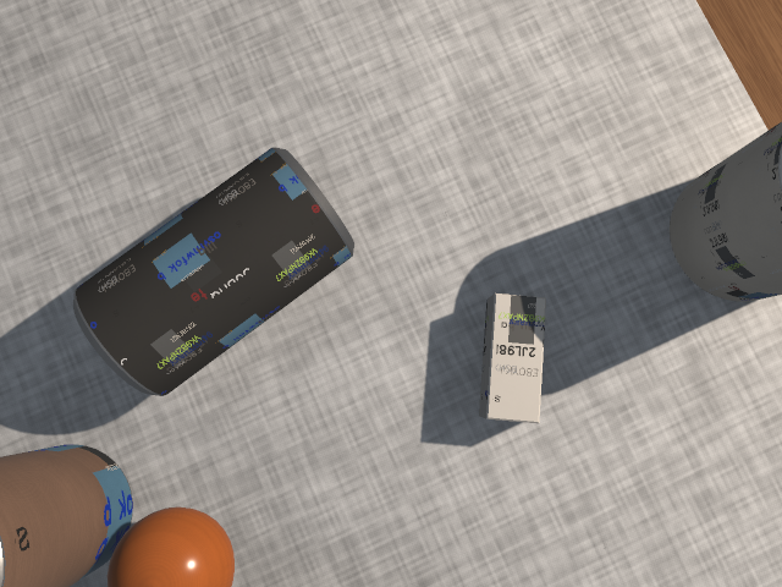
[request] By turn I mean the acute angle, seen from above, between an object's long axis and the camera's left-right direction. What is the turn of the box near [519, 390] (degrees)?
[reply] 85 deg.
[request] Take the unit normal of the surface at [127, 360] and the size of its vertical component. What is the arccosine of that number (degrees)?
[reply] 29 deg.
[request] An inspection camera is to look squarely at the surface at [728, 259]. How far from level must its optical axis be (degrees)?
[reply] 0 deg.
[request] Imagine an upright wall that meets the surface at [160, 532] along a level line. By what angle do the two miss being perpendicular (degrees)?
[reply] 49 deg.
